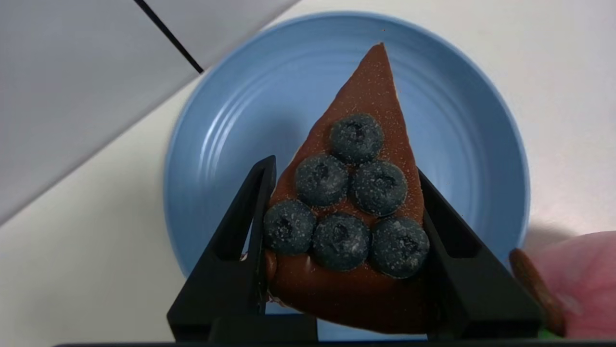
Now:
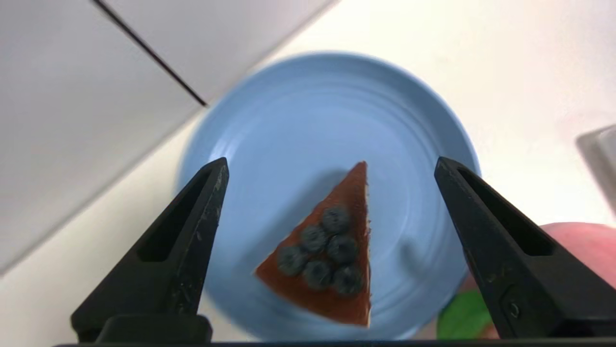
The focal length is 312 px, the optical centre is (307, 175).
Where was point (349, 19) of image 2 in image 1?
out of view
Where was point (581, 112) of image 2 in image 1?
out of view
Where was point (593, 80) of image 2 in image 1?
out of view
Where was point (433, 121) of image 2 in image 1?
[463, 94]
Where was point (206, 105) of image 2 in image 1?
[202, 71]
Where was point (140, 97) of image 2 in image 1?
[125, 55]
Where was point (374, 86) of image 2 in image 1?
[396, 53]
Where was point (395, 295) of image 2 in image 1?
hidden
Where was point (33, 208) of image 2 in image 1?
out of view
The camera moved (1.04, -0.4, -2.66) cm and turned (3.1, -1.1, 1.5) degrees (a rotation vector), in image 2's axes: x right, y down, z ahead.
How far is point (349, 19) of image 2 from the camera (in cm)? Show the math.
In image 1: out of view, so can't triangulate
Estimated depth ≈ 26.7 cm
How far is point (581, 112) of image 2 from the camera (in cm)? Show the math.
In image 1: out of view, so can't triangulate
Estimated depth ≈ 22.2 cm
